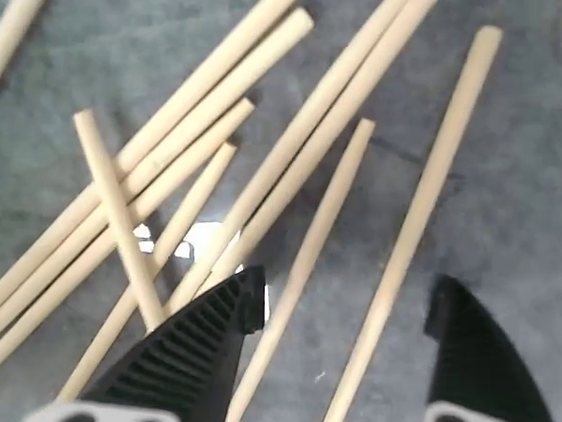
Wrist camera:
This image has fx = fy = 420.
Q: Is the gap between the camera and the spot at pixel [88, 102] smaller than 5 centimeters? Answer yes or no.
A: no
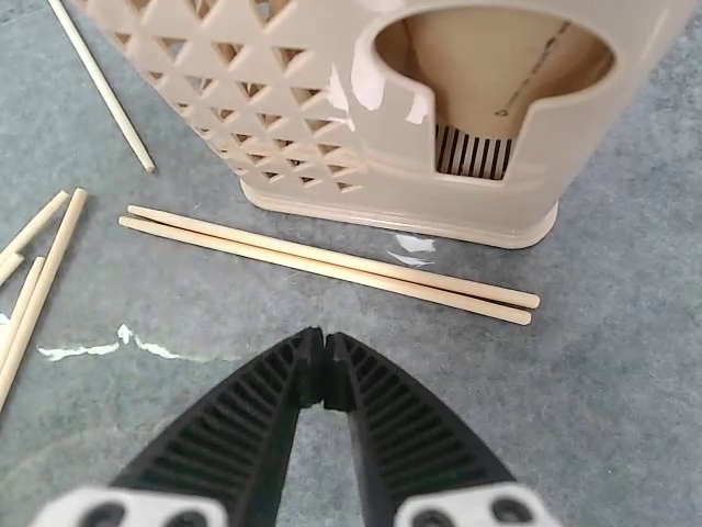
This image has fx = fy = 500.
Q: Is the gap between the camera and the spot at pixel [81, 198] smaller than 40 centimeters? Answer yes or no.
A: yes
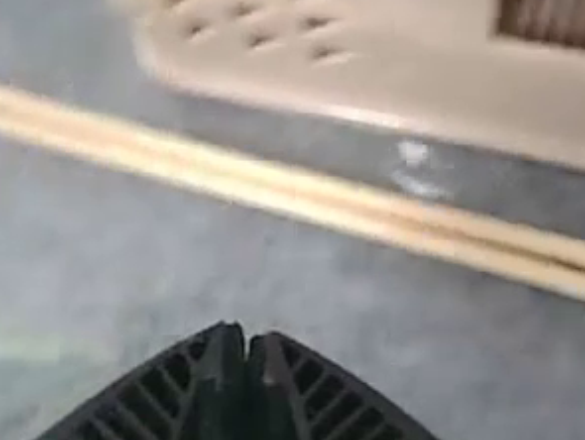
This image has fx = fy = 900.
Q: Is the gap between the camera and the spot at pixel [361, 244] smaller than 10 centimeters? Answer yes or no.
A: no
